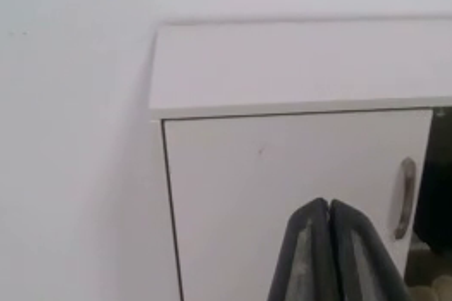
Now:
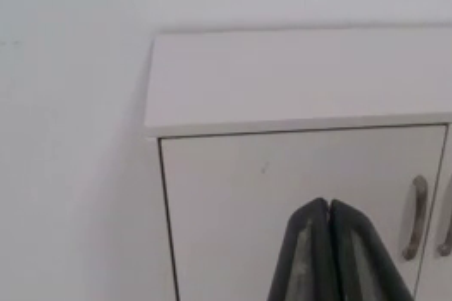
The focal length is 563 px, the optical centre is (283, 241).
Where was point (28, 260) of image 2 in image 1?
[34, 246]
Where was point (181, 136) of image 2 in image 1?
[184, 118]
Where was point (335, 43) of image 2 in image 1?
[331, 35]
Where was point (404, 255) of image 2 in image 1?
[394, 235]
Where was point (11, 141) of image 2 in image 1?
[18, 130]
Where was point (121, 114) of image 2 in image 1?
[124, 103]
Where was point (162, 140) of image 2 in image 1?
[165, 121]
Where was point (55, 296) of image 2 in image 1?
[60, 282]
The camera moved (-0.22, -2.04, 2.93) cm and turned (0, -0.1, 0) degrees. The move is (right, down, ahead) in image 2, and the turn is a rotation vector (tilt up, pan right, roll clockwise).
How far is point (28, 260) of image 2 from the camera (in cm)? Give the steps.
In image 1: (34, 246)
Lens distortion: small
Without the rotation = (34, 246) rotated by (0, 0.1, 0) degrees = (35, 246)
Parallax in y = 246 - 260 = -14 px
Pixels from centre = 246 - 241 = 5 px
Depth = (focal length × move down - pixels from centre × move ahead) / parallax = (563 × (-2.04) - 5 × 2.93) / (-14) = (-1148.52 - 14.65) / (-14) = -1163.17 / (-14) = 83.1 cm
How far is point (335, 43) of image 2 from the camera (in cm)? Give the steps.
In image 1: (331, 35)
Lens distortion: small
Without the rotation = (331, 35) rotated by (0, 0.1, 0) degrees = (332, 35)
Parallax in y = 35 - 43 = -8 px, too small to triangulate
Depth by eye ≈ 65.4 cm
